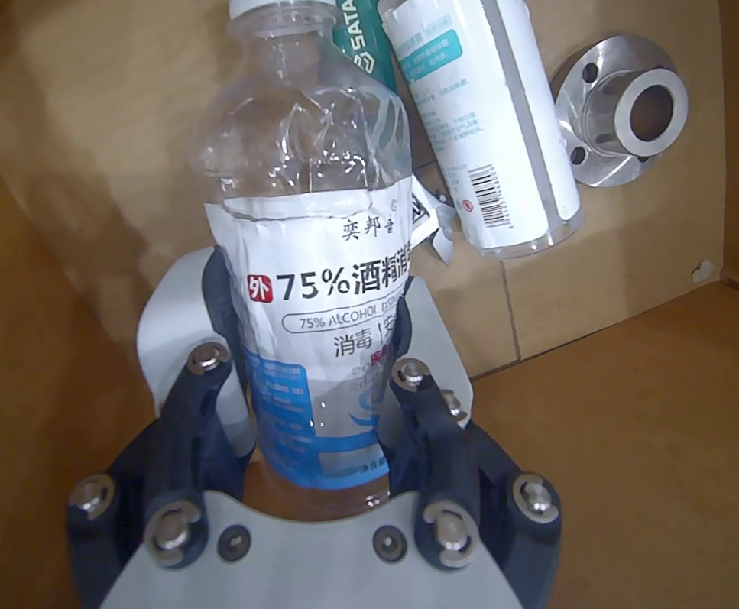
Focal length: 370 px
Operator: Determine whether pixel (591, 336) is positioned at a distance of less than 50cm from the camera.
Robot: yes
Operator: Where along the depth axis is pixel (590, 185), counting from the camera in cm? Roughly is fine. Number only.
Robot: 16
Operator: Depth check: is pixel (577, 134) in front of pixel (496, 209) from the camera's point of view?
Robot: no
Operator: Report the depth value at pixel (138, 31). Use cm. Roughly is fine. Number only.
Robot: 11
